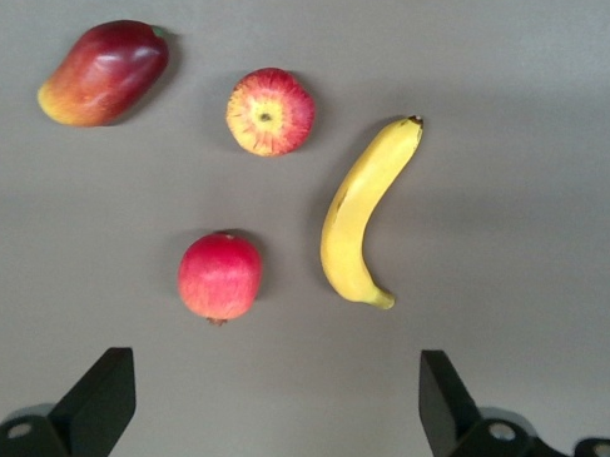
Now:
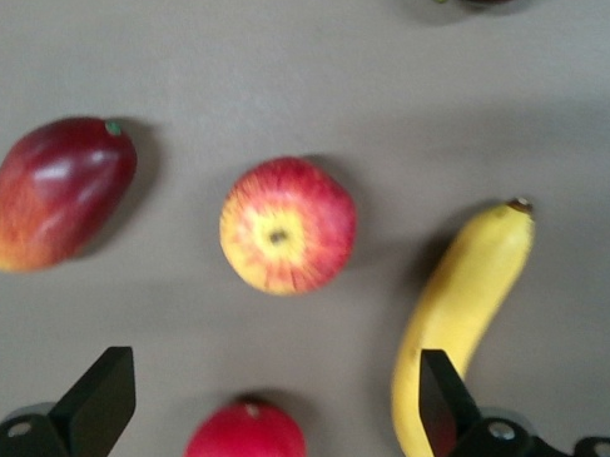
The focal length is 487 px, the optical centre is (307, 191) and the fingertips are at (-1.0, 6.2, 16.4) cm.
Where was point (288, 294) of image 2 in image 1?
[267, 154]
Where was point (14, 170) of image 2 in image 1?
[85, 52]
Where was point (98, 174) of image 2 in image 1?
[144, 63]
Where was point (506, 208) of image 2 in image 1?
[408, 120]
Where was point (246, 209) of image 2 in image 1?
[247, 97]
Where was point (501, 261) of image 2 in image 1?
[399, 151]
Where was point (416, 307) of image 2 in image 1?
[344, 177]
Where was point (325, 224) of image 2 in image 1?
[296, 112]
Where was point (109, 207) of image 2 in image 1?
[147, 87]
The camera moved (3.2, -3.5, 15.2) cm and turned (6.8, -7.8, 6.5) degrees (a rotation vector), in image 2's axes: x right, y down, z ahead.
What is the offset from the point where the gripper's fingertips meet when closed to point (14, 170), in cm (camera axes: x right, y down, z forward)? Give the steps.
Match in image 1: (85, 52)
Lens distortion: small
Without the rotation = (85, 52) rotated by (-6.8, 7.8, -6.5) degrees = (155, 138)
Disparity in x = 155 - 14 = 141 px
Pixels from centre = 155 - 307 = -152 px
Depth = (focal length · move right - pixels from centre · move ahead) / disparity = (487 · 3.2 - (-152) · 15.2) / 141 = (1558.4 - (-2310.4)) / 141 = 3868.8 / 141 = 27.4 cm
Right of the camera = (x - centre x) · depth / focal length = (14 - 307) · 27.4 / 487 = -16.5 cm
Down from the camera = (y - centre y) · depth / focal length = (170 - 191) · 27.4 / 487 = -1.2 cm
Offset = (right, down, depth) - fingertips = (-16.5, -1.2, 27.4) - (-1.0, 6.2, 16.4) = (-15.5, -7.4, 11.0) cm
Between the fingers? no
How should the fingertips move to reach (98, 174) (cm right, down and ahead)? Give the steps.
Match in image 1: (144, 63)
Lens distortion: small
Without the rotation = (144, 63) rotated by (-6.8, 7.8, -6.5) degrees = (208, 141)
Disparity in x = 208 - 98 = 110 px
Pixels from centre = 208 - 307 = -99 px
Depth = (focal length · move right - pixels from centre · move ahead) / disparity = (487 · 3.2 - (-99) · 15.2) / 110 = (1558.4 - (-1504.8)) / 110 = 3063.2 / 110 = 27.8 cm
Right of the camera = (x - centre x) · depth / focal length = (98 - 307) · 27.8 / 487 = -11.9 cm
Down from the camera = (y - centre y) · depth / focal length = (174 - 191) · 27.8 / 487 = -1.0 cm
Offset = (right, down, depth) - fingertips = (-11.9, -1.0, 27.8) - (-1.0, 6.2, 16.4) = (-10.9, -7.2, 11.4) cm
Between the fingers? no
